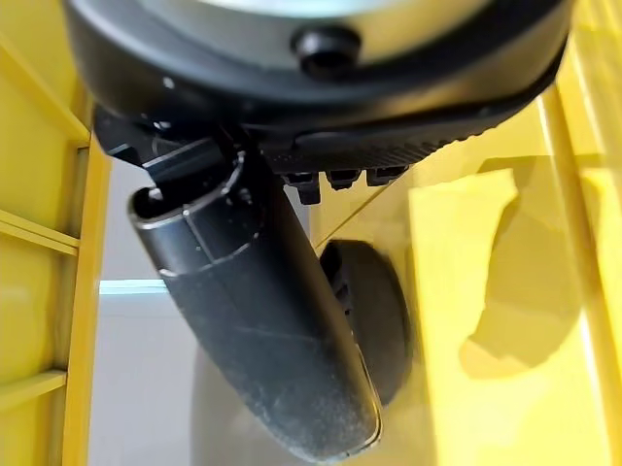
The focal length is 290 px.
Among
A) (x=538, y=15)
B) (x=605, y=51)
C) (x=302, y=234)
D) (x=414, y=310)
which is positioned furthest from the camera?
(x=414, y=310)

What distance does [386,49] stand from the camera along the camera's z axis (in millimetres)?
43

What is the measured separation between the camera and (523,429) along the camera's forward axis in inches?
5.42

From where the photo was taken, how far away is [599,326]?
0.360ft

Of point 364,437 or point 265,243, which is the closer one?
point 265,243

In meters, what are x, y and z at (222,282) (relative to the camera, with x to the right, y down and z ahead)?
(-0.018, 0.008, 0.060)

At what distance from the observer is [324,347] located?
74 mm

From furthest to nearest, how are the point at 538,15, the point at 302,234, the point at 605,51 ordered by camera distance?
the point at 605,51 > the point at 302,234 > the point at 538,15

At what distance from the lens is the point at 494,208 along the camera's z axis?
156 mm

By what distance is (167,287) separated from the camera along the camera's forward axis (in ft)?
0.204

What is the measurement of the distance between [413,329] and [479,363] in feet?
0.206

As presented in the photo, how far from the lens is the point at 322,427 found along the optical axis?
0.082 metres

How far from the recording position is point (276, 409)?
0.078m

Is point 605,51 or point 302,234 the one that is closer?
point 302,234

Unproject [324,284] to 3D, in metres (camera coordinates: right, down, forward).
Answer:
(0.004, 0.011, 0.075)

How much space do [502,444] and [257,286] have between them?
0.168 m

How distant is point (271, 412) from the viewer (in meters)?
0.078

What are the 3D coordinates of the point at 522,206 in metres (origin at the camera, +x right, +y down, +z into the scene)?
(0.102, -0.018, 0.140)

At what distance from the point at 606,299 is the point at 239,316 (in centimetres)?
13.3

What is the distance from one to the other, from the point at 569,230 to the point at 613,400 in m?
0.064

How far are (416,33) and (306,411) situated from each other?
0.281 feet

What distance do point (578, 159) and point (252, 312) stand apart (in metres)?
0.141

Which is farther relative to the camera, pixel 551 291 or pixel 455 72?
pixel 551 291
